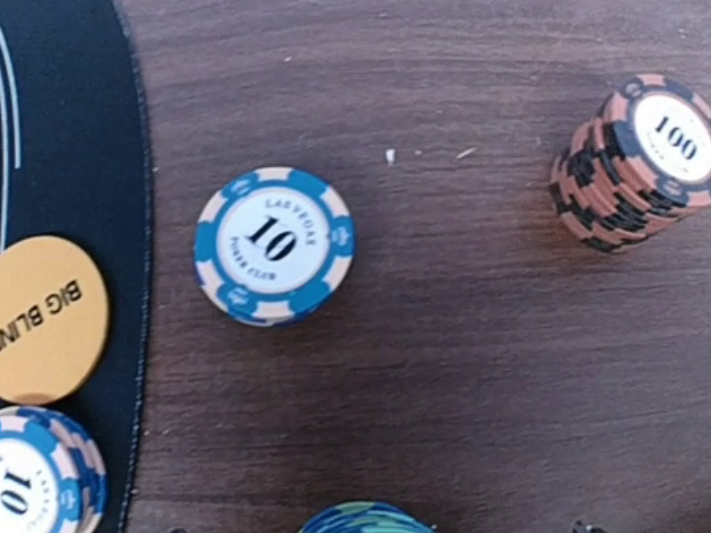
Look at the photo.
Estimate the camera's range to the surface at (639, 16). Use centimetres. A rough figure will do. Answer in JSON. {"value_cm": 19}
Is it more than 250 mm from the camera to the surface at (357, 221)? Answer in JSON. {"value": false}
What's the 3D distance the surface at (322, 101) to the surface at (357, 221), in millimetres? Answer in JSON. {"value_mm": 42}
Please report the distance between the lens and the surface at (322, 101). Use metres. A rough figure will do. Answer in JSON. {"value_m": 0.16}
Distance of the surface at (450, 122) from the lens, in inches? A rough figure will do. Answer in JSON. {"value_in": 6}
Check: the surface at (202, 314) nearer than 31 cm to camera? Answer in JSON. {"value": true}
